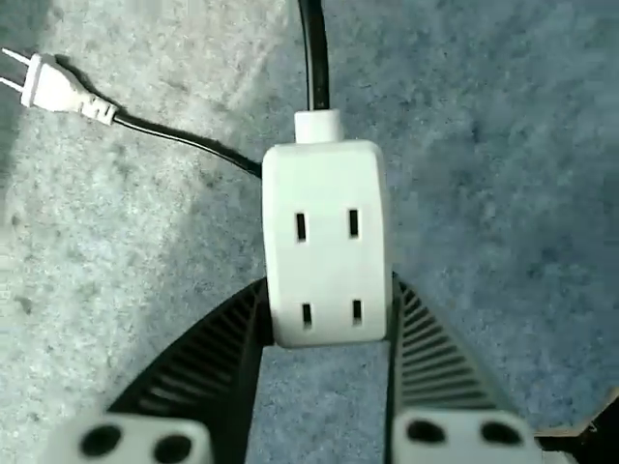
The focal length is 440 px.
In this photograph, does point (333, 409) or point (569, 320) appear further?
point (333, 409)

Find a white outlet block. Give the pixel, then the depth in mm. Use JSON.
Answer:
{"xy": [325, 221], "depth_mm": 111}

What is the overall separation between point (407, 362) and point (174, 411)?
1.92 inches

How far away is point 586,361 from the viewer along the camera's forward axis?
239 mm

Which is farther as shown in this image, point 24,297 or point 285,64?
point 24,297

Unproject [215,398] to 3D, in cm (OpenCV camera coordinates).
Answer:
(-1.9, 3.3, 8.7)

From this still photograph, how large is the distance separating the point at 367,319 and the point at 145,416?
2.28 inches

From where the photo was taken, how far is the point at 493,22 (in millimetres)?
180

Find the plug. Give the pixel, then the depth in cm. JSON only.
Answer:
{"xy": [44, 81], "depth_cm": 19.2}

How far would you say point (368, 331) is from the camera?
116 millimetres

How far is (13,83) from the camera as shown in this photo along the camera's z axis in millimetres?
203

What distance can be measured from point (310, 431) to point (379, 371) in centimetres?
6.3

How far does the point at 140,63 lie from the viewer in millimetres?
196

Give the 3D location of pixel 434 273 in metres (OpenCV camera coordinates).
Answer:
(0.065, 0.021, 0.226)

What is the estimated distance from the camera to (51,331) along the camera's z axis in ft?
0.850

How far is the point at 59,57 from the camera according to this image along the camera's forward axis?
0.198 m

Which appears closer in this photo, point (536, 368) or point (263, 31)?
point (263, 31)

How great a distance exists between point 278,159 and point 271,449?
0.761 ft

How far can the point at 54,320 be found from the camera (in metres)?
0.256
